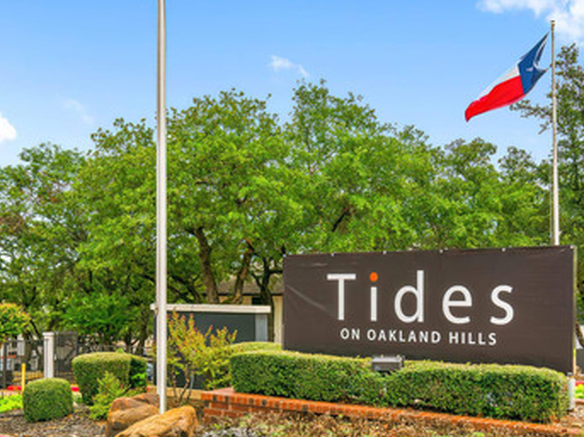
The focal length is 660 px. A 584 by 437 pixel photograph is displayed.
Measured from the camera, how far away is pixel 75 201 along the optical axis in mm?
29454

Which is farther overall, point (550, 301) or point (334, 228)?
point (334, 228)

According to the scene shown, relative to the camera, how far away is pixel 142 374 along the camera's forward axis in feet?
45.6

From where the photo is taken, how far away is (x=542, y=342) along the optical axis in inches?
337

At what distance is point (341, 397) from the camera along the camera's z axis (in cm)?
888

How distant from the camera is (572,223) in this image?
94.6 ft

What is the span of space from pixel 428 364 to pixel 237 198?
1705 cm

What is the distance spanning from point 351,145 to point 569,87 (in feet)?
33.5

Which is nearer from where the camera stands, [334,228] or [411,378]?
[411,378]

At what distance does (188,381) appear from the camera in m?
12.0

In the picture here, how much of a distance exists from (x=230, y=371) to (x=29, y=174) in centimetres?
2859

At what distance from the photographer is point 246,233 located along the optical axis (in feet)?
81.4

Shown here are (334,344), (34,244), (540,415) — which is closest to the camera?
(540,415)

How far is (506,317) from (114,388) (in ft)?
22.7

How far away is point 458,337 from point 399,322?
0.81 meters

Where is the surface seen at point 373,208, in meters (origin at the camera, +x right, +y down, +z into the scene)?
(3.06, -0.36, 25.75)

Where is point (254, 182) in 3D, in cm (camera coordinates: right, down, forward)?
(-138, -126, 2386)

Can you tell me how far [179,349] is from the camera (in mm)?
11689

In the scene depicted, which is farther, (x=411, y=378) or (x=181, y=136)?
(x=181, y=136)

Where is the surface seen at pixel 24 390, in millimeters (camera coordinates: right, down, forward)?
(-4906, 3153, 11636)

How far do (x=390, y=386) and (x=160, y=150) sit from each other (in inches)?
202

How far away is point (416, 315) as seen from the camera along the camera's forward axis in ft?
30.2

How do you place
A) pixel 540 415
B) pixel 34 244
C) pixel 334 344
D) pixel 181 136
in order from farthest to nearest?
pixel 34 244 > pixel 181 136 > pixel 334 344 > pixel 540 415
